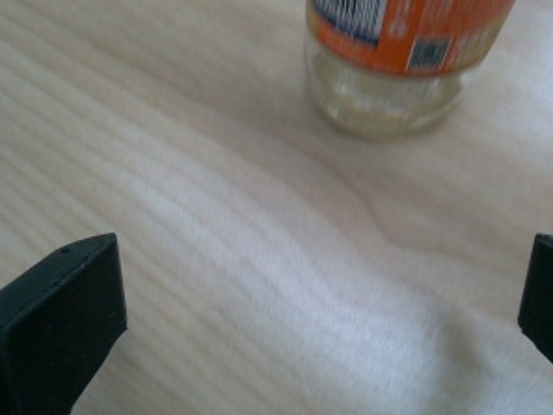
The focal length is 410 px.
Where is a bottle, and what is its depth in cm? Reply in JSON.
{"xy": [397, 56], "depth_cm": 11.3}
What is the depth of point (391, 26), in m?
0.105
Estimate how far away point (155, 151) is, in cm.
14.7
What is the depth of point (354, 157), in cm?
14.4
